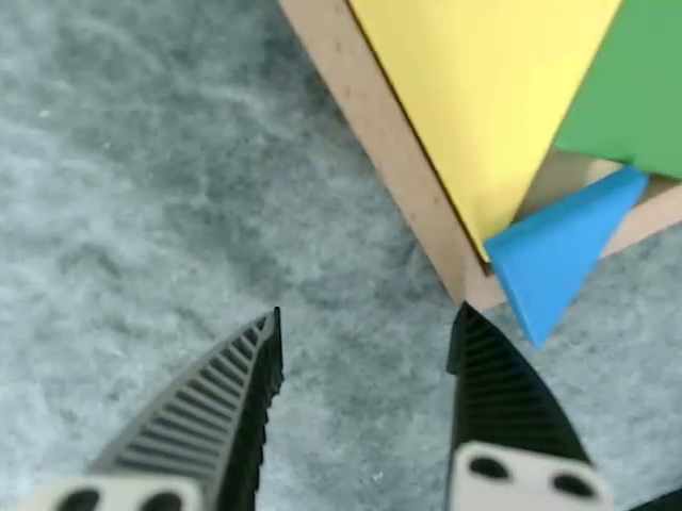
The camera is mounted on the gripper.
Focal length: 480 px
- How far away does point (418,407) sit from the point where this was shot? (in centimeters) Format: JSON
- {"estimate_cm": 15.2}
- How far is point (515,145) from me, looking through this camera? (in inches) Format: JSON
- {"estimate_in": 4.0}
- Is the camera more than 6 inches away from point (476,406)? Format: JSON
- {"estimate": false}
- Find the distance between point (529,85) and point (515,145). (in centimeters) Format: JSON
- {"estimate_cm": 1.2}
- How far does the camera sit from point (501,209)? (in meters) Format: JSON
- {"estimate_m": 0.110}
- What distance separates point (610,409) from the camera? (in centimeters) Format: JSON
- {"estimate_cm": 16.0}
